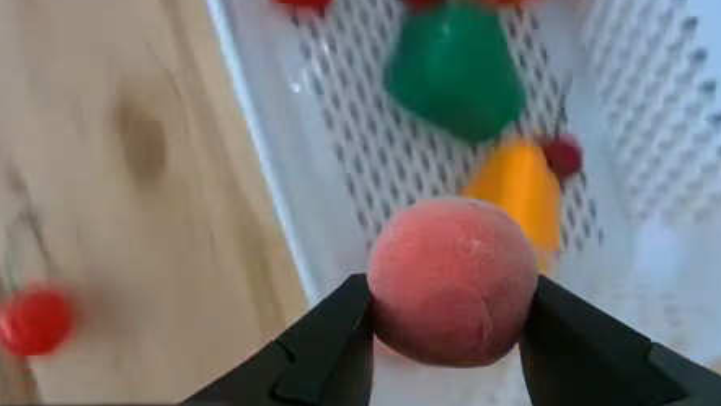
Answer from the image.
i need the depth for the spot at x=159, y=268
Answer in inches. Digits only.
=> 8.6
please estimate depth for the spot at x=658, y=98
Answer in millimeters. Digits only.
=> 186
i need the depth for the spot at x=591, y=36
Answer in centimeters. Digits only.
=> 21.3
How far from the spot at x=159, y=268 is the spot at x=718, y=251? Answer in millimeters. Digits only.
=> 212
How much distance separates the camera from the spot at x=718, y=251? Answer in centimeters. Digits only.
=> 17.5
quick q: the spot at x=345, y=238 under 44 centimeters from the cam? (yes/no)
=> yes
